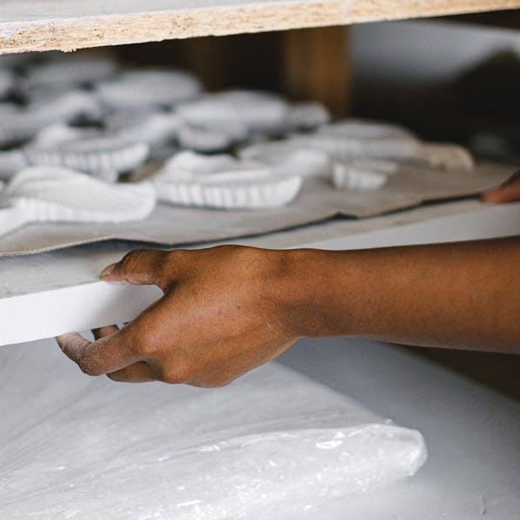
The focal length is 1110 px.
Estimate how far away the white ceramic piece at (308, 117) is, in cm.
161.4
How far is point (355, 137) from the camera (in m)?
1.436
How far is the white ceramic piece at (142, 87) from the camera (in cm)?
168.3
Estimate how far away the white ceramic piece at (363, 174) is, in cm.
128.7
